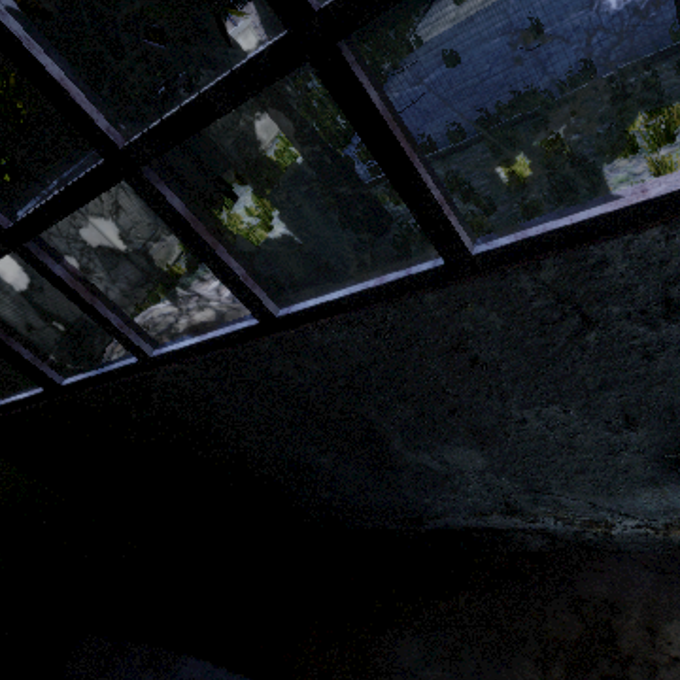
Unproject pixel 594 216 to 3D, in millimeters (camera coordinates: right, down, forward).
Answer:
(1033, -504, 2353)

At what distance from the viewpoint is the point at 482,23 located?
53.4ft

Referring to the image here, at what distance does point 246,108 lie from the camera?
21.0m

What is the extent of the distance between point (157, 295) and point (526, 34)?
1082 cm

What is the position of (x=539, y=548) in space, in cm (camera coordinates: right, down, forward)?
(151, 156, 449)

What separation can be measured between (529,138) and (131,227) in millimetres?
11206

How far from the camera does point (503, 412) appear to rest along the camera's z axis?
3.42 m

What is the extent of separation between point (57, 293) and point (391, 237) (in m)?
8.89

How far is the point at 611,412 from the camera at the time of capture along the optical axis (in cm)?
311

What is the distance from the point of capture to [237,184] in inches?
798

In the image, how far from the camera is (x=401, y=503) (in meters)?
4.68

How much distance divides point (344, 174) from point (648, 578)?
307 inches

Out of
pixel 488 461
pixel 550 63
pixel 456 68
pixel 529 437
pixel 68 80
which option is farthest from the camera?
pixel 456 68

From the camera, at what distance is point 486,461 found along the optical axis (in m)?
3.86

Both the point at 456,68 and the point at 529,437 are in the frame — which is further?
the point at 456,68

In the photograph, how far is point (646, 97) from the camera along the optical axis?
800 cm

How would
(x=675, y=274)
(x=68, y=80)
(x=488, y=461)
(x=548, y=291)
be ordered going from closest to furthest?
(x=675, y=274) < (x=548, y=291) < (x=68, y=80) < (x=488, y=461)

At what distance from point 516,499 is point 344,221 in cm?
834

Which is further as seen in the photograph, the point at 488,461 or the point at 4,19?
the point at 488,461

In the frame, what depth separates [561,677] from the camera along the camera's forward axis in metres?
3.85

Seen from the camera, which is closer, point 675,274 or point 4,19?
point 675,274

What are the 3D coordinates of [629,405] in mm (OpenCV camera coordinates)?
(1506, 331, 3023)

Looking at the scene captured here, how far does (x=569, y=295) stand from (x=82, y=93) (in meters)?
2.44
